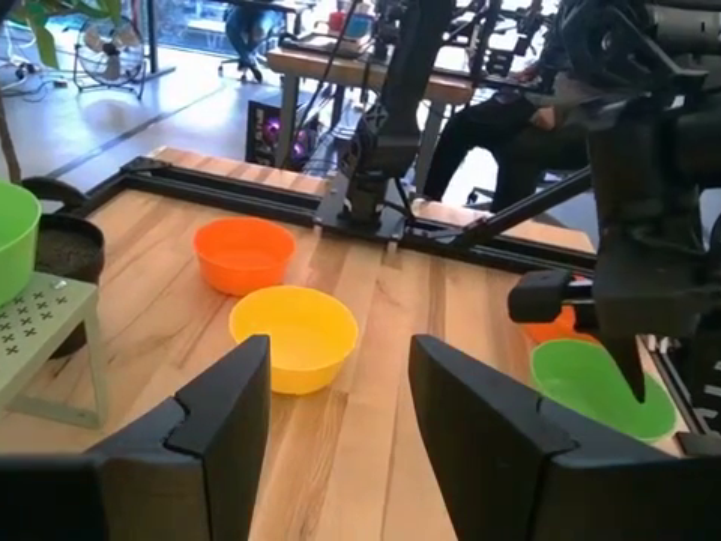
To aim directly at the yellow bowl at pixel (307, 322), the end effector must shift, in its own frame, down.
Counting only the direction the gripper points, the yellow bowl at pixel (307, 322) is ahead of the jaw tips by 36.1 cm.
